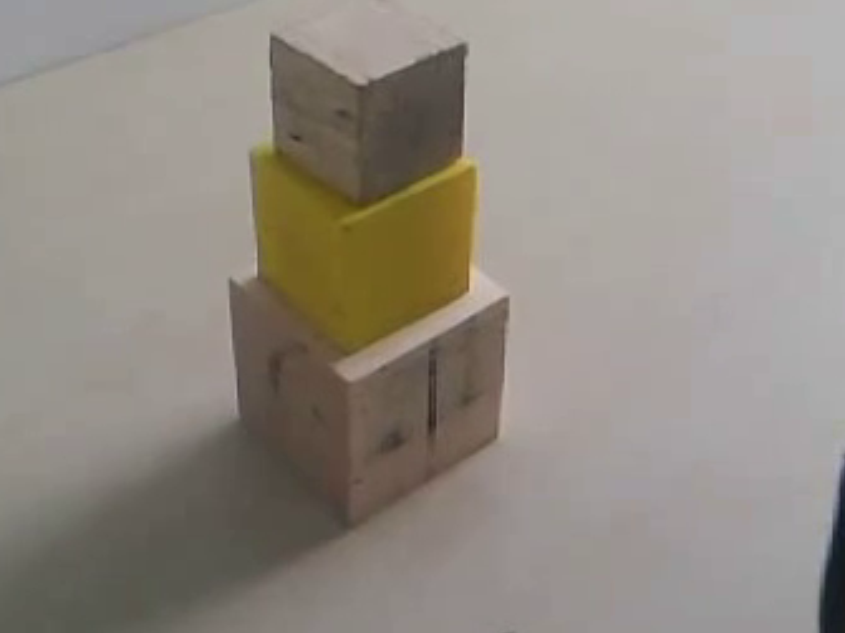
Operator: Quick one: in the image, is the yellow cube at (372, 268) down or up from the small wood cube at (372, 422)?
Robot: up
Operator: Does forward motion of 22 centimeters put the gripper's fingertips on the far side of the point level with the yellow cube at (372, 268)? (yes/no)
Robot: No
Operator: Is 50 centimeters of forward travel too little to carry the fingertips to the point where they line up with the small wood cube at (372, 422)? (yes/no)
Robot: No
